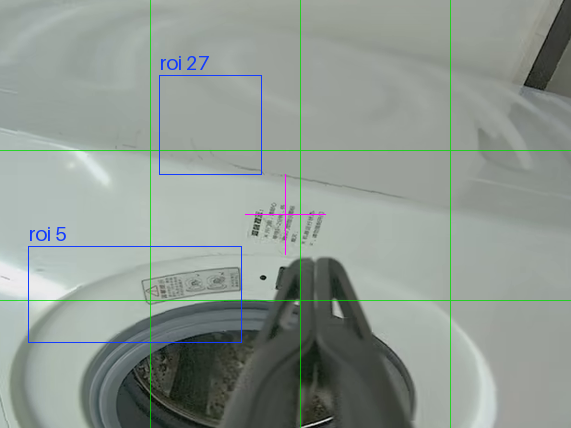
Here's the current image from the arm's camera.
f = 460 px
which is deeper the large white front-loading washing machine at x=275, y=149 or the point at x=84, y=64 The point at x=84, y=64
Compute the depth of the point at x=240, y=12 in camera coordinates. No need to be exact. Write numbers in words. Thirty-two inches
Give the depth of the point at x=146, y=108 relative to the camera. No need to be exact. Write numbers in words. Fourteen inches
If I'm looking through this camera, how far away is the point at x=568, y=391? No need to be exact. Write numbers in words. Sixteen inches
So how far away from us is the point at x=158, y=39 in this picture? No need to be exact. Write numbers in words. Twenty inches
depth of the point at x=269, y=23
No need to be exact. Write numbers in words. Thirty-three inches
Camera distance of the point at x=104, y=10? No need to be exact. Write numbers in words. Twenty-three inches
